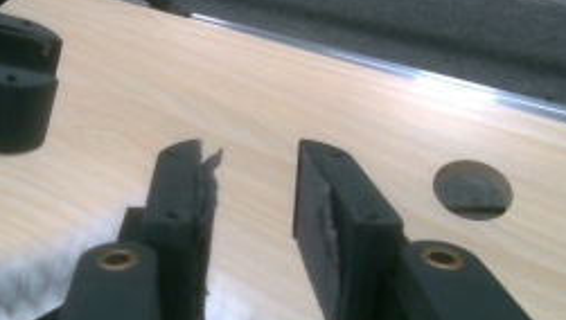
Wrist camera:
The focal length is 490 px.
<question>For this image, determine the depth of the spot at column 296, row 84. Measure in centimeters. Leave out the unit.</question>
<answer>43.2</answer>
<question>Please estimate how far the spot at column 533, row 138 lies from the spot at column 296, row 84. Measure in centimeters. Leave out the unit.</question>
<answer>18.1</answer>
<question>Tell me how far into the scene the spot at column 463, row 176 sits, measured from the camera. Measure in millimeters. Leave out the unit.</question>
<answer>371</answer>
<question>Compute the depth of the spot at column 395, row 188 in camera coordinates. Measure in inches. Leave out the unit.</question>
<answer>14.3</answer>
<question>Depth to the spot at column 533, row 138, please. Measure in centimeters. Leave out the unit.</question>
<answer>38.5</answer>
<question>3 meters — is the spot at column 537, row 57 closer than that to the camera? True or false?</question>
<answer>true</answer>
